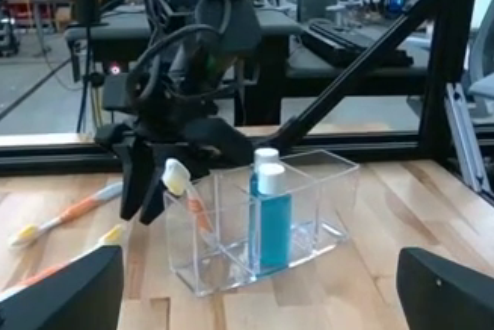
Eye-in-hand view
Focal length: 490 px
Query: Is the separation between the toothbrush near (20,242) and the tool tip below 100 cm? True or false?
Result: true
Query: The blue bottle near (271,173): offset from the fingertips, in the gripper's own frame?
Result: right: 3.3 cm, down: 7.8 cm and forward: 28.8 cm
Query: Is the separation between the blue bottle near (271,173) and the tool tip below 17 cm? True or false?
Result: false
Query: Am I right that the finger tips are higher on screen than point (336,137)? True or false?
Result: false
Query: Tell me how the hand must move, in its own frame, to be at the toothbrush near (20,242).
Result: left: 20.8 cm, down: 17.0 cm and forward: 34.0 cm
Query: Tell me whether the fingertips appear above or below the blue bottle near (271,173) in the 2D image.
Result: below
